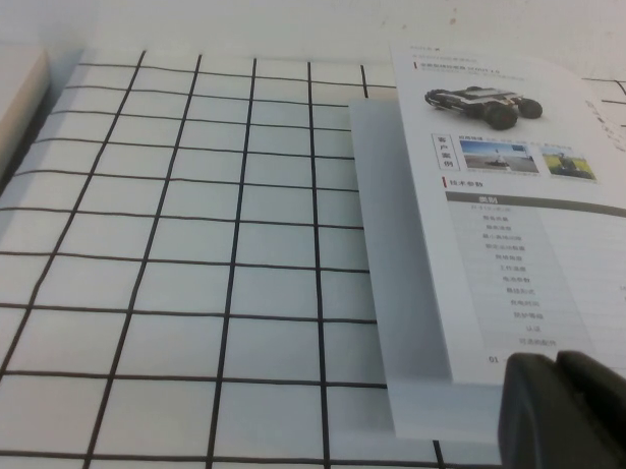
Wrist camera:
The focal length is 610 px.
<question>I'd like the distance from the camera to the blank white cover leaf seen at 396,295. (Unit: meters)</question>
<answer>Approx. 0.338 meters.</answer>
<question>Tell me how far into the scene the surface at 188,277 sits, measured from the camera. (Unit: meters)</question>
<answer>Approx. 0.343 meters.</answer>
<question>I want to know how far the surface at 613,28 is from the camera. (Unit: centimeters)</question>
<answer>Approx. 55.9 centimeters.</answer>
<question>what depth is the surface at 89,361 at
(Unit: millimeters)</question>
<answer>Approx. 293 millimeters.</answer>
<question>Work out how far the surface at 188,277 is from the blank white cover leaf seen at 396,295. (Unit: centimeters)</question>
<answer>Approx. 11.6 centimeters.</answer>
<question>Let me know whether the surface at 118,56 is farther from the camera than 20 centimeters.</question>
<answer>Yes.</answer>
